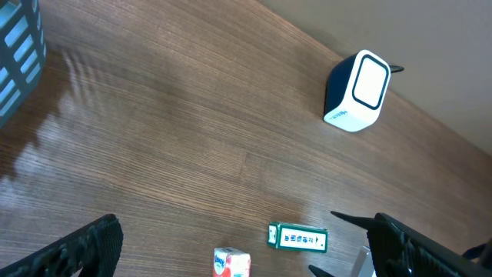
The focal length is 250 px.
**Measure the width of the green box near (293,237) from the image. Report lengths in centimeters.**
Approximately 3.5 cm.

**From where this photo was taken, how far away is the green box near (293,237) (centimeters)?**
Approximately 34.9 cm.

